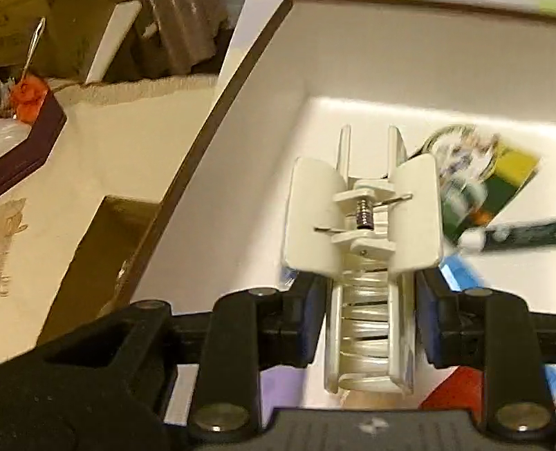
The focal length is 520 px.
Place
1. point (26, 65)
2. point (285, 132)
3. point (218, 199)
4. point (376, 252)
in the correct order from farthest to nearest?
1. point (26, 65)
2. point (285, 132)
3. point (218, 199)
4. point (376, 252)

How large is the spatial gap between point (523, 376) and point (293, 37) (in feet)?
1.26

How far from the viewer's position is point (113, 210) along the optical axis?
659 mm

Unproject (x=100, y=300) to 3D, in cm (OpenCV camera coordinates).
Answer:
(-23.1, 10.2, 64.0)

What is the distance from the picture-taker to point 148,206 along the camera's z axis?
2.099 ft

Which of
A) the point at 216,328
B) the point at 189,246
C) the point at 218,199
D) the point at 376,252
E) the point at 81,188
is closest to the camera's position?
the point at 216,328

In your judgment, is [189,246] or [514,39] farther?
[514,39]

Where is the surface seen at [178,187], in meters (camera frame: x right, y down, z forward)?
(-0.056, -0.020, 0.288)

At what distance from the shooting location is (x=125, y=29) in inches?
49.28

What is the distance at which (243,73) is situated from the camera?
1.132 ft

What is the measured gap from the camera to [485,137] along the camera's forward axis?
41.4cm

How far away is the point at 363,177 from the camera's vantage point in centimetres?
14.8

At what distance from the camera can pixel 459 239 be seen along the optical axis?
355 millimetres

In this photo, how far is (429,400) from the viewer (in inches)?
11.57

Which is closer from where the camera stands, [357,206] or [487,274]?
[357,206]

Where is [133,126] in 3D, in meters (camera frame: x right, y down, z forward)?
(-0.275, -0.177, 0.931)

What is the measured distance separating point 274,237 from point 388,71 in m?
0.17

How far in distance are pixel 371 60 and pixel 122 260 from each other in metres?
0.43

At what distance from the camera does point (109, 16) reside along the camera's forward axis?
1.28 meters

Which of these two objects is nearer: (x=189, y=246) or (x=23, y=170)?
(x=189, y=246)

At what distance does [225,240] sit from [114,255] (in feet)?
1.18

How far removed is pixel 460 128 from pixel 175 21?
1.41 m

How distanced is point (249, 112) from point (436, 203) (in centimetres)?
25.0
